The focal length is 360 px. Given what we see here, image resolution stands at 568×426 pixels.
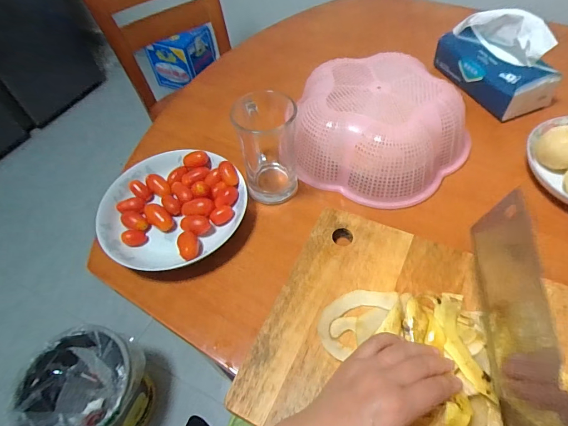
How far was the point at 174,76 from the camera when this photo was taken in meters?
1.680

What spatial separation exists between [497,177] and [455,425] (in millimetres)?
335

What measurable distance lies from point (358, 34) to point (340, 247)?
52.5cm

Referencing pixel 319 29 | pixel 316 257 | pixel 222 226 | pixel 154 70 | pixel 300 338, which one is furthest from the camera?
pixel 154 70

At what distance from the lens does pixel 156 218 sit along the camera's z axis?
45.4cm

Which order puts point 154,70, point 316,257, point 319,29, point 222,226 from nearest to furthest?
1. point 316,257
2. point 222,226
3. point 319,29
4. point 154,70

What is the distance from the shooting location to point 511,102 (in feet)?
1.693

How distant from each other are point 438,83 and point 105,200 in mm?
462

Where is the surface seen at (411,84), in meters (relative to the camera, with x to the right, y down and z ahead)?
(0.170, -0.171, 0.476)

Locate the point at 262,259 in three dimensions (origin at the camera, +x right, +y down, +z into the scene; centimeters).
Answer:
(-2.7, 5.8, 43.8)

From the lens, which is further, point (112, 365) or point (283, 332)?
point (112, 365)

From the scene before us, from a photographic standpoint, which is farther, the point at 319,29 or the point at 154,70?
the point at 154,70

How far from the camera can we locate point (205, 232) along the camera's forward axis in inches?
17.59

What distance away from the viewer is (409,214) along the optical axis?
46.8cm

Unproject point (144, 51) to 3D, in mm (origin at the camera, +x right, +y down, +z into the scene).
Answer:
(-641, -744, 1643)

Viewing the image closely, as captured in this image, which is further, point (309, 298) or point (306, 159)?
point (306, 159)

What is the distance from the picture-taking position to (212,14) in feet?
3.716

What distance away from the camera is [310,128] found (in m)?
0.467

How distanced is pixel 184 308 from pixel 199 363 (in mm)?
793

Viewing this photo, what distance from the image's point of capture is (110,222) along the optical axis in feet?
1.479

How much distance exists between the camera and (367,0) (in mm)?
799

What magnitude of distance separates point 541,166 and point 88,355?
3.289 feet

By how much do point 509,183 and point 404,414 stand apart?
352mm
